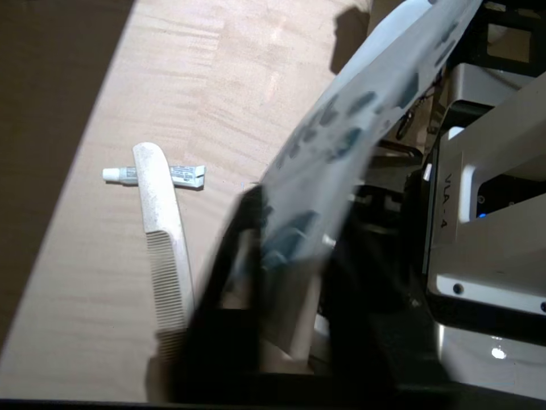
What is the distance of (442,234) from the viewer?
39.7cm

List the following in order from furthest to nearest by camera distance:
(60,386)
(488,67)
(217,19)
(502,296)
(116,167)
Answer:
1. (488,67)
2. (502,296)
3. (217,19)
4. (116,167)
5. (60,386)

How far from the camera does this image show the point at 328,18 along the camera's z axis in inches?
13.08

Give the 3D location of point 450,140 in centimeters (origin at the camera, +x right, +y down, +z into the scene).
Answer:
(19.9, -7.2, 42.3)

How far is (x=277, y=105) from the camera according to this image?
303mm

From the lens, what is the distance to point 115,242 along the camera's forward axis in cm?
25.8

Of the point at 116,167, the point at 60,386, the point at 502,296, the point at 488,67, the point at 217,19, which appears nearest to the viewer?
the point at 60,386

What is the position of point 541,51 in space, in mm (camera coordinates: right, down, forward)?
(337, -193, 477)

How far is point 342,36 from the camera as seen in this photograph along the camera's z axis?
0.330 m

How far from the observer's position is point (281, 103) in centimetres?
30.4

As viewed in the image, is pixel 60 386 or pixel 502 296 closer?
pixel 60 386

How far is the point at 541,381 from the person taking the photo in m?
0.365

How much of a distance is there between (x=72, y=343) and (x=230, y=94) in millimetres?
214

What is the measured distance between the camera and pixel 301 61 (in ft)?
1.039

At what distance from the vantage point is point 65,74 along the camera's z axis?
0.282 metres

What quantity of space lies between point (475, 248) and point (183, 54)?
11.88 inches

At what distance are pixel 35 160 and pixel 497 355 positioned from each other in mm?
444

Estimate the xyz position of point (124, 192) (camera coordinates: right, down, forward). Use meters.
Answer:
(-0.108, -0.009, 0.267)

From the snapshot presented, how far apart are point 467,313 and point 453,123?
0.218 m

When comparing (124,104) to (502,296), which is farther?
(502,296)

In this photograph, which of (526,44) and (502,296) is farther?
(526,44)

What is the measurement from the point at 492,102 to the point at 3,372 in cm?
52.6

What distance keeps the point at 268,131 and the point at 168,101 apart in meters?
0.081
